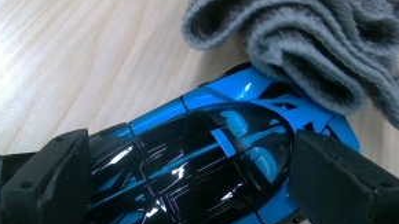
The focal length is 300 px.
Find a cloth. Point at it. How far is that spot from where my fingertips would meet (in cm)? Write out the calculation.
Where the fingertips would meet: pixel (188, 150), depth ≈ 11.4 cm
Cloth: pixel (310, 28), depth ≈ 10.7 cm
Ahead = object depth − fingertip depth = 10.7 − 11.4 = -0.7 cm
Right of the fingertips ≈ 4.4 cm
Down from the fingertips ≈ -4.5 cm
Straight-line distance = √(ahead² + right² + down²) = √((-0.7)² + 4.4² + (-4.5)²) = 6.3 cm
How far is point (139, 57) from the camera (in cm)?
17.1
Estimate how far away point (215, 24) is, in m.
0.13
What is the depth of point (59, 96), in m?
0.16
